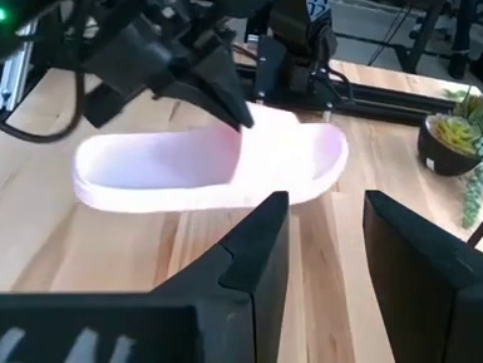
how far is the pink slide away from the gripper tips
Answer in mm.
~233 mm
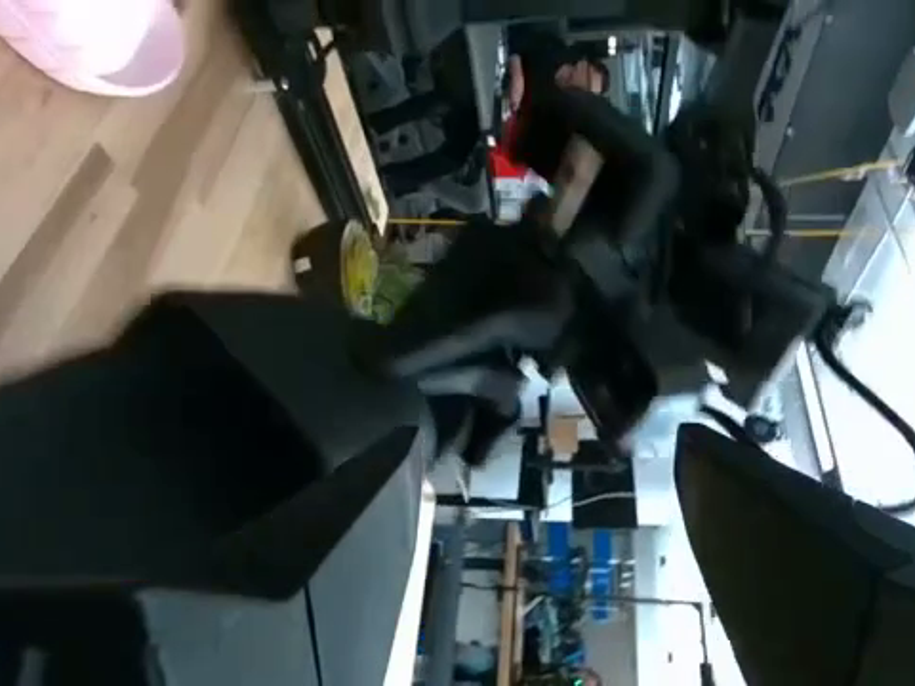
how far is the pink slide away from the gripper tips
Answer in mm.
~353 mm
